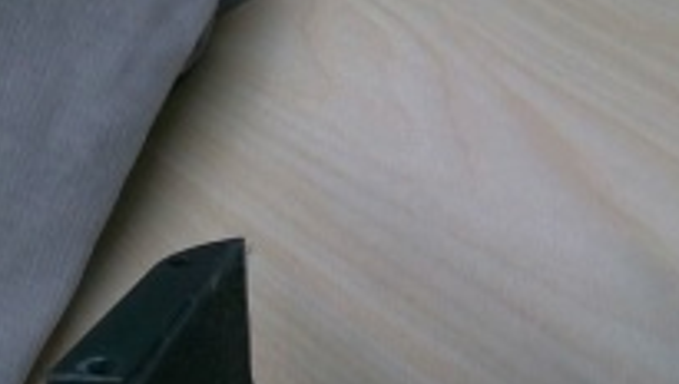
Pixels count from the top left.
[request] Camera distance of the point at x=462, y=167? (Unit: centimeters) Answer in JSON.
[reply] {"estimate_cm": 14.4}
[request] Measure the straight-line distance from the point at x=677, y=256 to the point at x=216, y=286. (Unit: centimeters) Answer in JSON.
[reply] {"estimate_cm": 8.8}
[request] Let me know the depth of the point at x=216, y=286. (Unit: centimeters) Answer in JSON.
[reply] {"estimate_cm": 8.5}
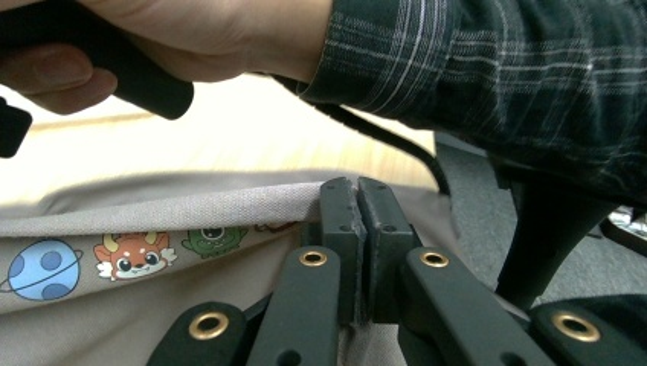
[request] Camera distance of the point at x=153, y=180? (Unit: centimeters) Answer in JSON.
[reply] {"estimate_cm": 30.7}
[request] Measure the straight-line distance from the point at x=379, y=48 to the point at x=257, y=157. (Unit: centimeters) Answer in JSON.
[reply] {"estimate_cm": 22.1}
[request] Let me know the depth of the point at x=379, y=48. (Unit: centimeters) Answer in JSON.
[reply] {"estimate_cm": 14.8}
